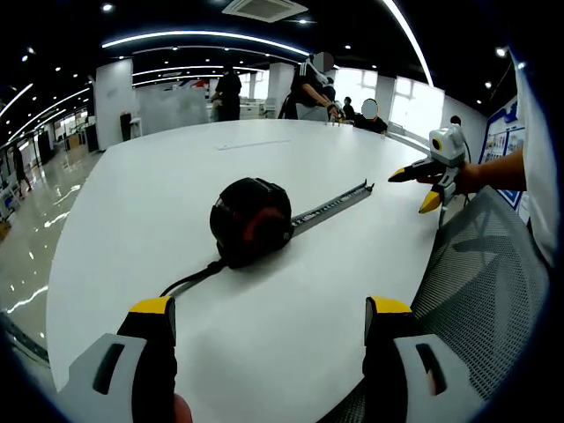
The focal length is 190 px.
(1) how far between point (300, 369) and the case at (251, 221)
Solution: 5 inches
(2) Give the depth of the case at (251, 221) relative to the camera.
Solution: 6 inches
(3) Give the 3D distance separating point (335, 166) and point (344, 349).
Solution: 18 inches
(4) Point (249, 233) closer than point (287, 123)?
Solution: yes
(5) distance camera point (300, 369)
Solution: 4 inches
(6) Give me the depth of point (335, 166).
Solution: 19 inches
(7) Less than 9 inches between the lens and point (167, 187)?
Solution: no
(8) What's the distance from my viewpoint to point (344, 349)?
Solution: 5 inches
